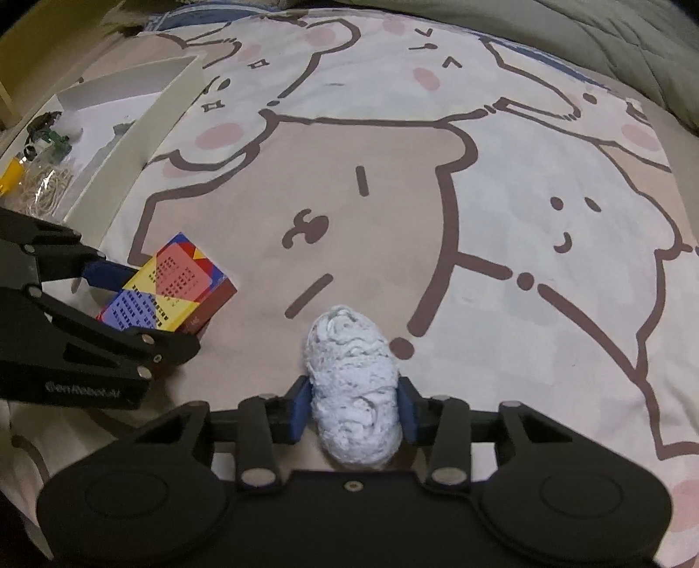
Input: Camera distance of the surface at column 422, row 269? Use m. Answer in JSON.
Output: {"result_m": 0.201}
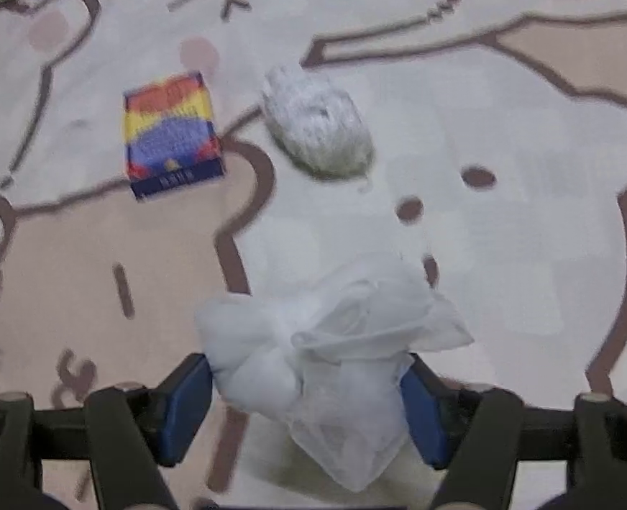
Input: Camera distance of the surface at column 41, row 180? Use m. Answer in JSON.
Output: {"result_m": 0.340}
